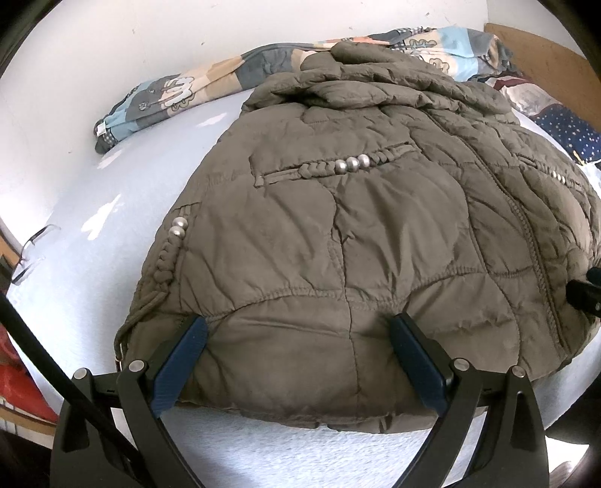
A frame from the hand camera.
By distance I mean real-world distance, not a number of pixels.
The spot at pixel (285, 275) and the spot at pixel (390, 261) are 5.1 cm apart.
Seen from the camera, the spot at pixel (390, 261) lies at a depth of 10.5 cm.
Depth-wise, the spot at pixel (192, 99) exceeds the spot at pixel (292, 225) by 44.9 cm.
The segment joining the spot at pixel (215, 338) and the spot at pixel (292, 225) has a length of 7.1 cm.
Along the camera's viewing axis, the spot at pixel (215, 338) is 10.1 cm out.
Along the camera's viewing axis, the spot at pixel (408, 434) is 8.3 cm out.
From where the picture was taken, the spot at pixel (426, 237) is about 10.7 cm away.
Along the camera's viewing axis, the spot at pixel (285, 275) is 11.0 cm out.
